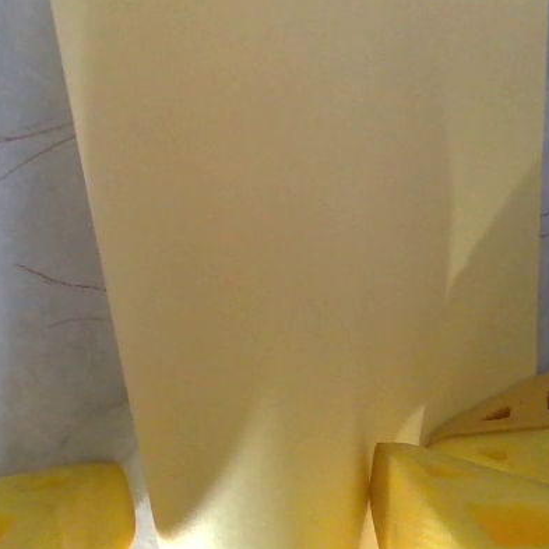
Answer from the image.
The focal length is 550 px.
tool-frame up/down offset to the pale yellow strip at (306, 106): 2.3 in up.
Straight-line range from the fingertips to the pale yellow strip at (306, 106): 2.4 in.
